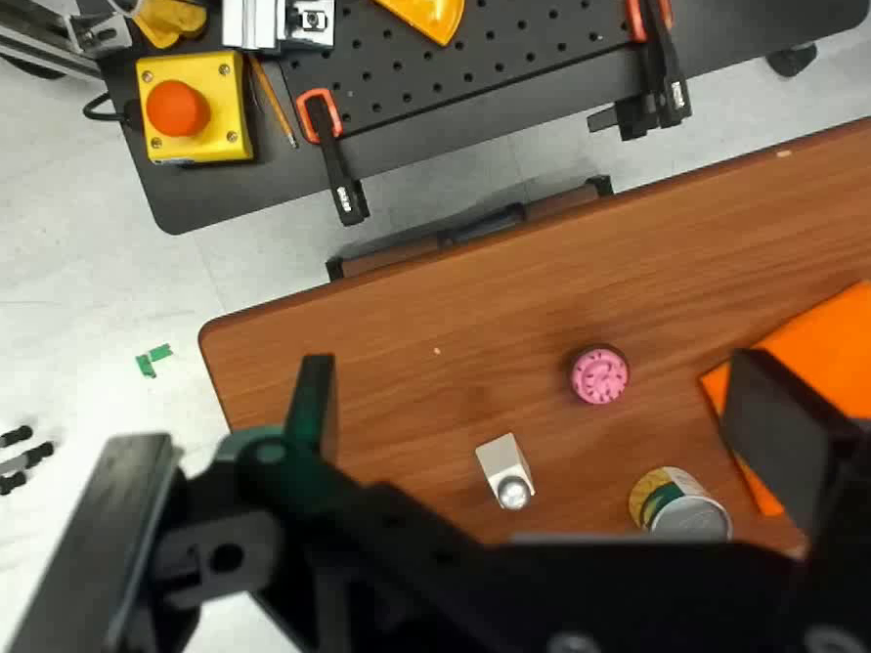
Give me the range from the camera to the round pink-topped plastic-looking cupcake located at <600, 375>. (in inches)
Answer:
23 inches
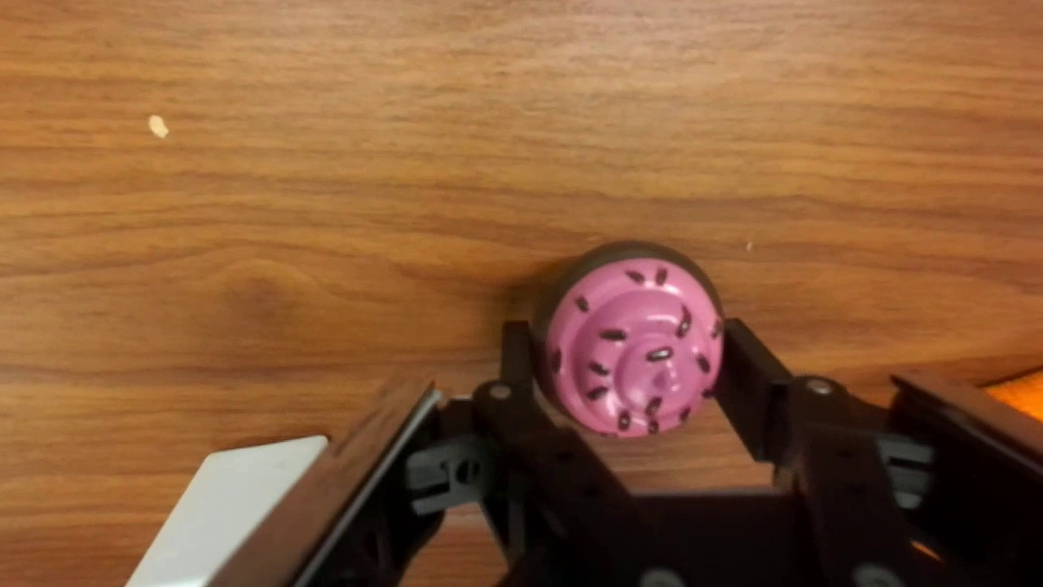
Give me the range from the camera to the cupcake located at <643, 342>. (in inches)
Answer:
6 inches
